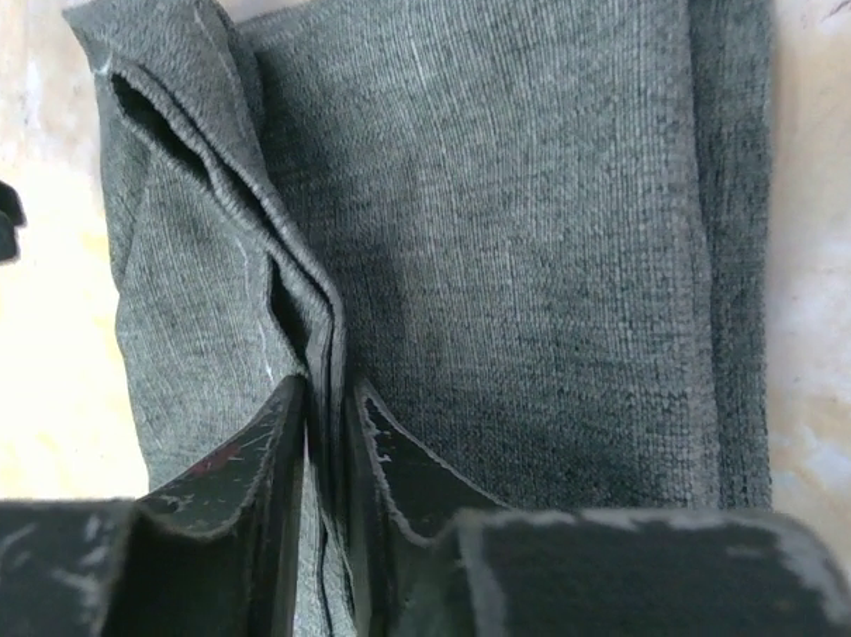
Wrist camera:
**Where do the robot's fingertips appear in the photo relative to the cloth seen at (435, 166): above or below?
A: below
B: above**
A

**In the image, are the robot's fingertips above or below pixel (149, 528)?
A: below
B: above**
B

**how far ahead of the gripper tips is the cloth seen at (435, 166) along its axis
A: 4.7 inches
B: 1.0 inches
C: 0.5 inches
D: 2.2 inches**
B

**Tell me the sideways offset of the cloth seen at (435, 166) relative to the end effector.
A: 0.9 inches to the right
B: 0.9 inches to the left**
A

